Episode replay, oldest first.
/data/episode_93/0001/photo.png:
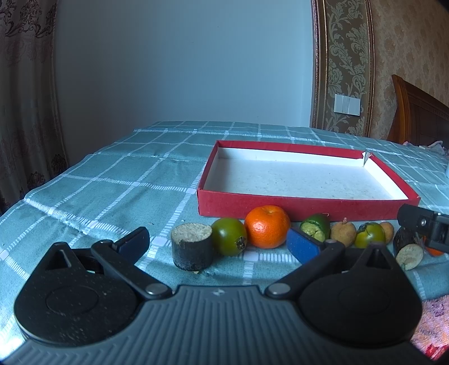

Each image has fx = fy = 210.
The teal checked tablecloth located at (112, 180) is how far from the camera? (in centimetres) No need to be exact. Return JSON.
{"value_cm": 31}
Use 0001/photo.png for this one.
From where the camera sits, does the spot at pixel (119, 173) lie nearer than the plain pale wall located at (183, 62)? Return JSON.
{"value": true}
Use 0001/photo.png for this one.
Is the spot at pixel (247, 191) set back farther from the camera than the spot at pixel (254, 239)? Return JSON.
{"value": true}
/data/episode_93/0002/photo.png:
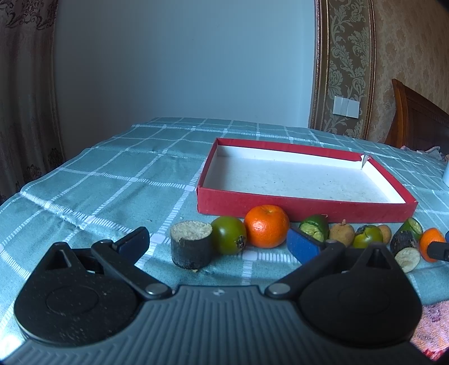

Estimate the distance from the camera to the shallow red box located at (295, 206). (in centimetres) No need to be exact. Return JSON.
{"value_cm": 21}
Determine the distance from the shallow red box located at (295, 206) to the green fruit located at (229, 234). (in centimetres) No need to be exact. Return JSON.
{"value_cm": 8}
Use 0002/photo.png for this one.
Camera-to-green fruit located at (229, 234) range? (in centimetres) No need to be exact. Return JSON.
{"value_cm": 17}
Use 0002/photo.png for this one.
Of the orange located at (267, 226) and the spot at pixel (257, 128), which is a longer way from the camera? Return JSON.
{"value": "spot at pixel (257, 128)"}
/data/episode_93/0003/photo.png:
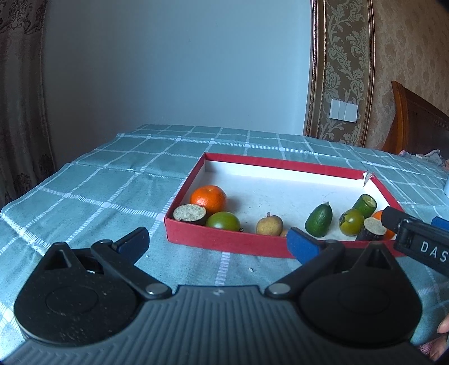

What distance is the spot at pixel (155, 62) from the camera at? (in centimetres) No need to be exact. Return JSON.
{"value_cm": 74}
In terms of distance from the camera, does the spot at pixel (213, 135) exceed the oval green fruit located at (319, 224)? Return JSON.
{"value": true}
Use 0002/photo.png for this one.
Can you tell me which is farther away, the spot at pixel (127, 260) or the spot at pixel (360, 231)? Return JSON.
{"value": "spot at pixel (360, 231)"}
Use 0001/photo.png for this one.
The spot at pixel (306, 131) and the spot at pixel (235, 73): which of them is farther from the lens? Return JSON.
{"value": "spot at pixel (235, 73)"}
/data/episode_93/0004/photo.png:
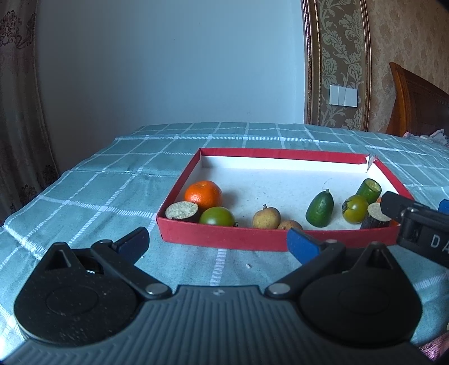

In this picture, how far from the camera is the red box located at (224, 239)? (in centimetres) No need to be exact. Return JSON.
{"value_cm": 19}
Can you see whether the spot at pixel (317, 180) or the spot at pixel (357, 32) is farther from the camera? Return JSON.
{"value": "spot at pixel (357, 32)"}
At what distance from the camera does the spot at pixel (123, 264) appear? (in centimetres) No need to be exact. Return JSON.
{"value_cm": 7}
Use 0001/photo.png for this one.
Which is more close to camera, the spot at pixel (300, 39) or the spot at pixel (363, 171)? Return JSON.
{"value": "spot at pixel (363, 171)"}
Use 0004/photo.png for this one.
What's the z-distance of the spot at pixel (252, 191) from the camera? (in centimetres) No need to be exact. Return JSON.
{"value_cm": 29}
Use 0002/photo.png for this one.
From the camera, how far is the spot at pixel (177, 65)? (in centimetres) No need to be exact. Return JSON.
{"value_cm": 79}
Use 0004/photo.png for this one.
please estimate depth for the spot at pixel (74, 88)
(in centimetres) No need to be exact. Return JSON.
{"value_cm": 72}
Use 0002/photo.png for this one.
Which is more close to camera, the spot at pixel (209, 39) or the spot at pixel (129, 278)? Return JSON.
{"value": "spot at pixel (129, 278)"}
